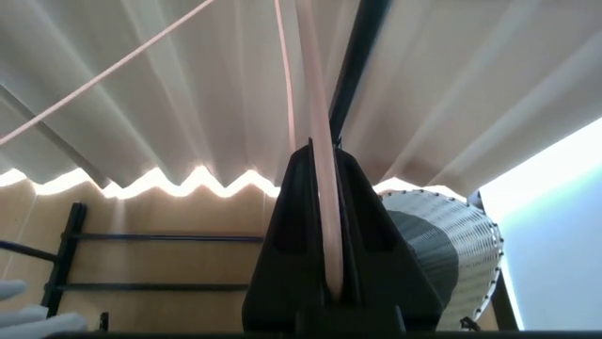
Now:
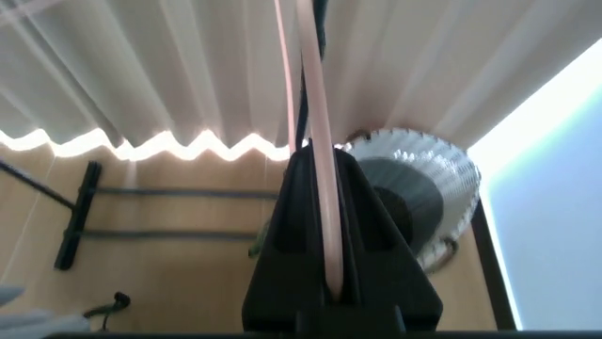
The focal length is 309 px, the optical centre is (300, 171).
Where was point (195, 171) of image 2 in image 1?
[188, 211]
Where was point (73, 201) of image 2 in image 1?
[55, 250]
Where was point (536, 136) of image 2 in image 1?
[556, 184]
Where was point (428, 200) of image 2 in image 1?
[441, 253]
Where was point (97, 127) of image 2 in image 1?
[78, 167]
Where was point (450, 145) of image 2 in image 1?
[467, 204]
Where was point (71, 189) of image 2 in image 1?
[54, 234]
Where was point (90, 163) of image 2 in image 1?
[75, 205]
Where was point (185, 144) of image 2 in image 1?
[177, 183]
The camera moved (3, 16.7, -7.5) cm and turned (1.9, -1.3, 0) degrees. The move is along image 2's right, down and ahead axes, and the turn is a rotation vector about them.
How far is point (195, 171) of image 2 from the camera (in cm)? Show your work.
Same point in image 1: (188, 211)
Lens distortion: small
Corrected for the turn = (188, 211) rotated by (-1.9, 1.3, 0) degrees = (195, 221)
Shift in y = 221 − 171 = 50 px
Pixels from centre = 221 − 171 = 50 px
Depth = (focal length × move down − pixels from centre × move ahead) ÷ shift = (309 × 16.7 − 50 × (-7.5)) ÷ 50 = (5160.3 − (-375)) ÷ 50 = 5535.3 ÷ 50 = 110.7 cm
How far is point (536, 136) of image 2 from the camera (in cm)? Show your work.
Same point in image 1: (556, 184)
Lens distortion: small
Corrected for the turn = (556, 184) rotated by (-1.9, 1.3, 0) degrees = (569, 195)
Shift in y = 195 − 136 = 59 px
Pixels from centre = 195 − 171 = 24 px
Depth = (focal length × move down − pixels from centre × move ahead) ÷ shift = (309 × 16.7 − 24 × (-7.5)) ÷ 59 = (5160.3 − (-180)) ÷ 59 = 5340.3 ÷ 59 = 90.5 cm
